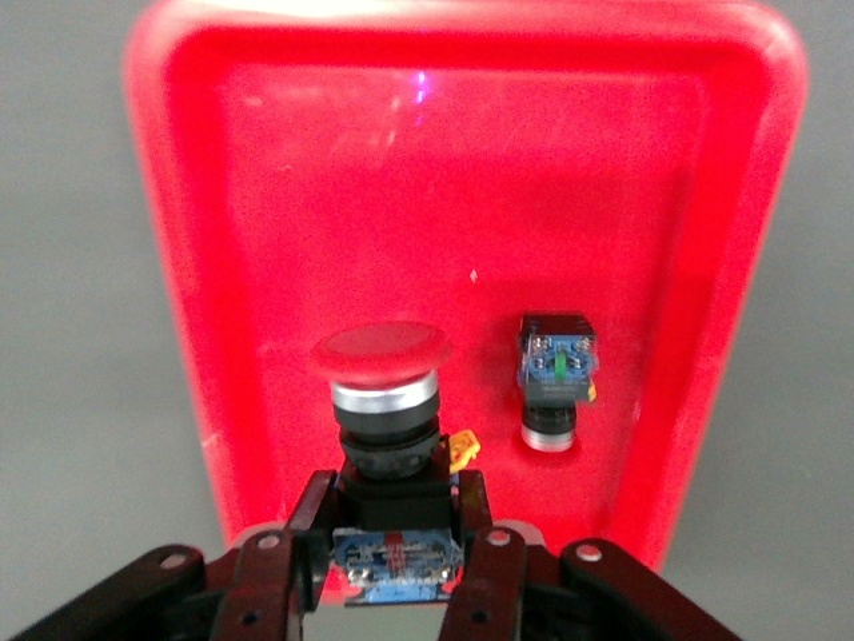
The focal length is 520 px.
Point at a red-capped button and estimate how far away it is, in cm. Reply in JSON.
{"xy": [383, 354], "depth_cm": 13.8}
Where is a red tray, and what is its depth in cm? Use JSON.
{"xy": [455, 166], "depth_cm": 23.8}
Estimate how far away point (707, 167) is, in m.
0.233
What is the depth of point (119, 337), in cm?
27.8
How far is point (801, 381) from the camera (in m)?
0.290
